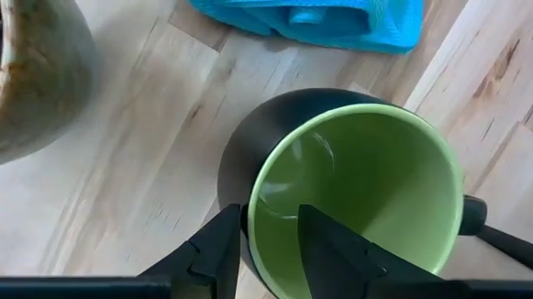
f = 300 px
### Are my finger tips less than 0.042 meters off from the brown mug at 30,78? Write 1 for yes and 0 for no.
0

